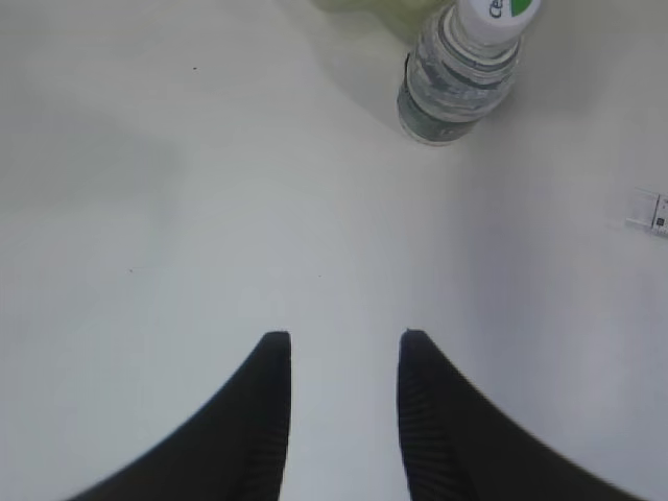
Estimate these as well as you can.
depth reading for the spot at 294,172 ... 15.5in
the spot at 577,384 camera depth ... 14.9in
camera-to-spot at 237,128 distance ... 15.6in
d(the spot at 294,172, the spot at 237,128) ... 2.2in
spatial distance the spot at 277,31 to the spot at 648,80 ... 11.0in
estimated depth of the spot at 648,80 ... 15.0in
distance the spot at 577,384 to the spot at 269,454 ... 13.8in
